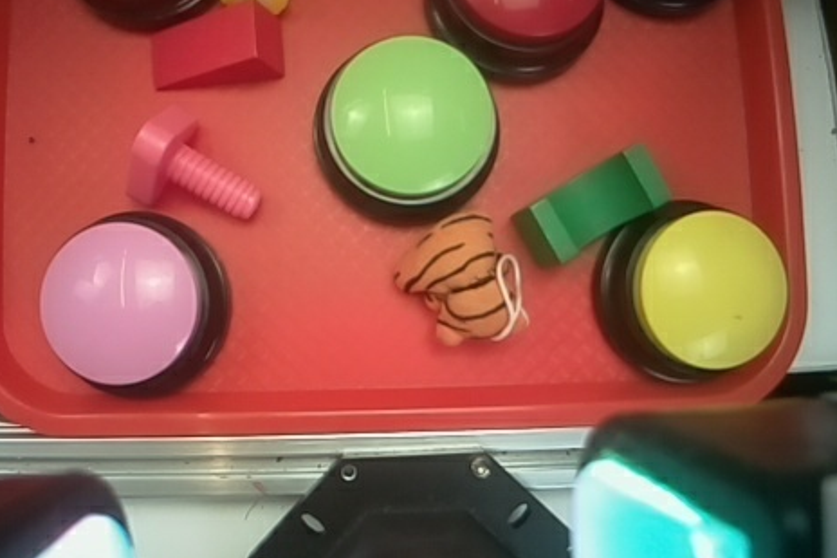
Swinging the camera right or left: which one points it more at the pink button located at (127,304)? left
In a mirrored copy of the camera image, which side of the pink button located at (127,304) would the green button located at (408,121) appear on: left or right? left
